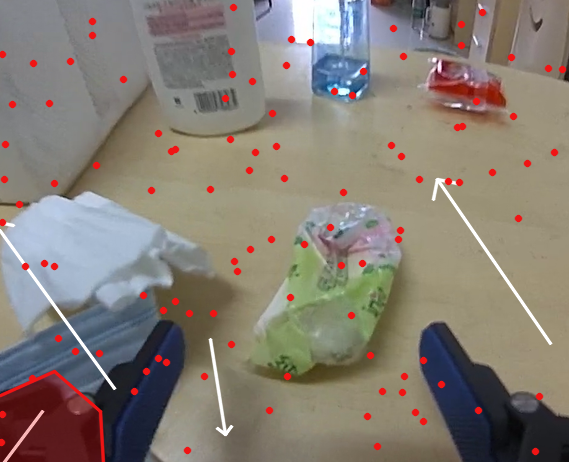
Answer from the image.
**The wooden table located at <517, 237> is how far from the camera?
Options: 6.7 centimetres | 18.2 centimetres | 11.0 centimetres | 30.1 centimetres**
18.2 centimetres

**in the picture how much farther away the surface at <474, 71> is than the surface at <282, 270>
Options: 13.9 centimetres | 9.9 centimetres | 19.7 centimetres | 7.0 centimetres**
7.0 centimetres

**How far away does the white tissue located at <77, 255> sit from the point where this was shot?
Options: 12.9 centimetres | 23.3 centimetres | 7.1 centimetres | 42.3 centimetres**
12.9 centimetres

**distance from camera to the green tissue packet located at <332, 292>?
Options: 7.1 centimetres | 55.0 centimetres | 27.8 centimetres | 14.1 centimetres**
14.1 centimetres

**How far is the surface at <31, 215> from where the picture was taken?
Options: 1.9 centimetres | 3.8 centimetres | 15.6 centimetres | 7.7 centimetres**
15.6 centimetres

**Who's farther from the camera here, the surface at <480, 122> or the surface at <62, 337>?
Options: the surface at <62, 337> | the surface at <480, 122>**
the surface at <480, 122>

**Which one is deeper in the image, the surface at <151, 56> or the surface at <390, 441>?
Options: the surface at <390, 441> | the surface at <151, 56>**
the surface at <151, 56>

